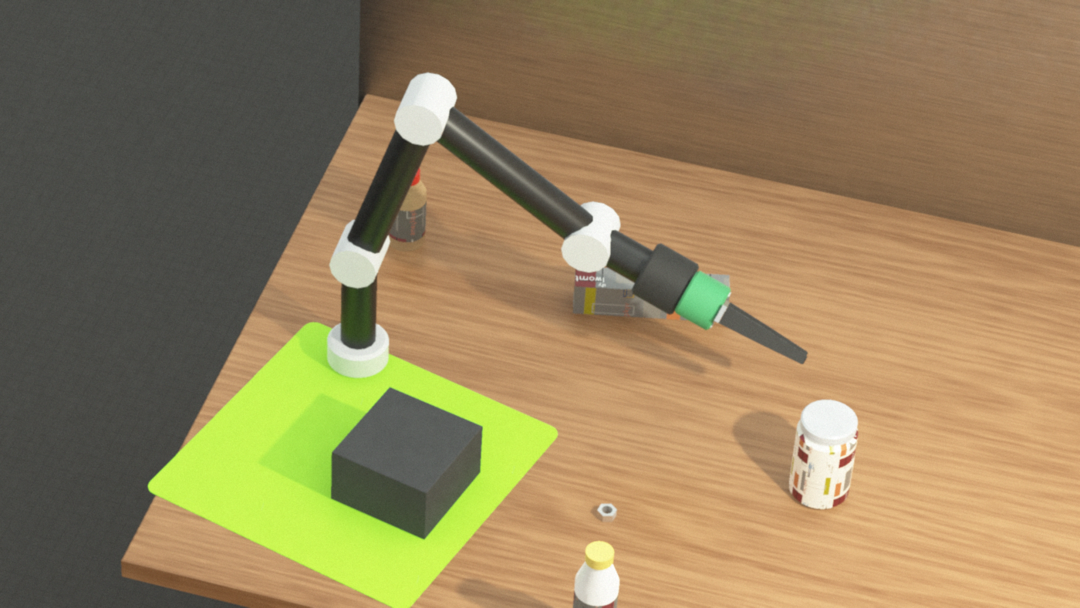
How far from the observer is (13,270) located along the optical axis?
511.3 cm

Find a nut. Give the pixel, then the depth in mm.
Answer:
(606,509), 3738 mm

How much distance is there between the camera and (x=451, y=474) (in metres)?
3.692

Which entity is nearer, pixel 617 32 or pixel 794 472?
pixel 794 472

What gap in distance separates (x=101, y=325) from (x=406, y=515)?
1.459m

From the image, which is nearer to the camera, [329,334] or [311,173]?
[329,334]

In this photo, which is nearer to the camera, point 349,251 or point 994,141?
point 349,251

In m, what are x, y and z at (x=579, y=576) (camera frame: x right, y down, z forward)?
(0.042, 0.291, 3.509)

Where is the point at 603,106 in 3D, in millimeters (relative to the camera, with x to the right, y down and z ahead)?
(81, -253, 4196)

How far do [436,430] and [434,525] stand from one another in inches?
4.19

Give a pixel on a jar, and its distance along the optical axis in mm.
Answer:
(824, 454), 3697 mm

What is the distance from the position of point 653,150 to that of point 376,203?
0.609 m

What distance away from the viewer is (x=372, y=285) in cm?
381.3

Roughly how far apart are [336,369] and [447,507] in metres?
0.261

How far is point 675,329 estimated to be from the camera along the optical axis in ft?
13.054

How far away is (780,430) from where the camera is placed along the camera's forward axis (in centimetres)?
385.5

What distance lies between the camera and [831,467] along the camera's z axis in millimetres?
3710

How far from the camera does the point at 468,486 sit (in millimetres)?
3757

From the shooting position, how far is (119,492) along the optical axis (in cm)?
476.4
